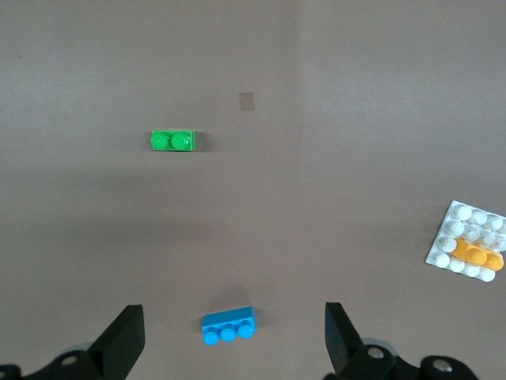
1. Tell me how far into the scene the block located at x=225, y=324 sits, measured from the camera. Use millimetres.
548 mm.
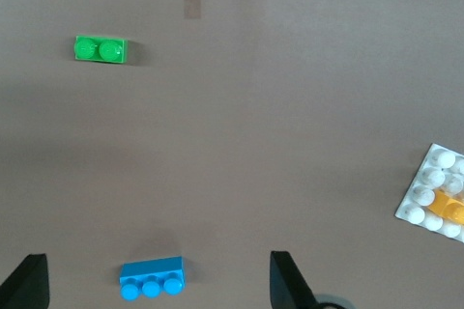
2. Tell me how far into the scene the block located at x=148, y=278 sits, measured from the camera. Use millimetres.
550 mm.
